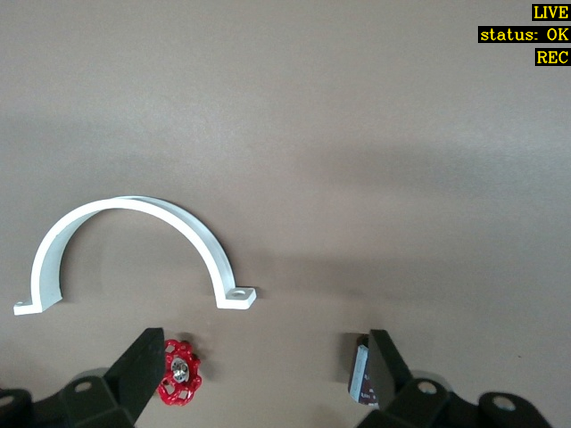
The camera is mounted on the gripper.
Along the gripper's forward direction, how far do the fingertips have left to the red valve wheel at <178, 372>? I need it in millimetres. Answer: In the pointing direction, the distance still to close between the jaws and the red valve wheel at <178, 372> is 105 mm.
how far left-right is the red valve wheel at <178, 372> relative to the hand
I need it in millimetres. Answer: The side-to-side move that centers the gripper on the red valve wheel at <178, 372> is 77 mm left.
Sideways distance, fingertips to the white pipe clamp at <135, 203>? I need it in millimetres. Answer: The sideways correction needed to align the end effector with the white pipe clamp at <135, 203> is 106 mm left.
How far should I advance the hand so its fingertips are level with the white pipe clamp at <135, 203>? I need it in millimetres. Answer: Along the gripper's pointing direction, the white pipe clamp at <135, 203> lies ahead of the fingertips by 103 mm.
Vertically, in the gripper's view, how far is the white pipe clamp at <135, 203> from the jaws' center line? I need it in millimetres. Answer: In the wrist camera image, the vertical offset of the white pipe clamp at <135, 203> from the gripper's pointing line is 64 mm up.
